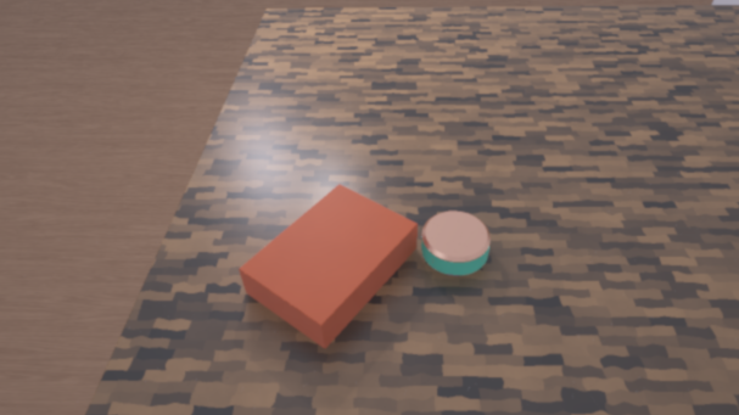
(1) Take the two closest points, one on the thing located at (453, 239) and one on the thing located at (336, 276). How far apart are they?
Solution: 6 mm
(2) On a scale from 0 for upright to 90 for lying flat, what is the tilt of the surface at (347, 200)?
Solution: 90 degrees
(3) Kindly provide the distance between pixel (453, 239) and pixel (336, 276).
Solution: 154 mm
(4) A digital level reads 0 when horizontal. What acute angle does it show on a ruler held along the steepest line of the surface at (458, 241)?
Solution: 0 degrees
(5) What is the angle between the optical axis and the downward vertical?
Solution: 45 degrees
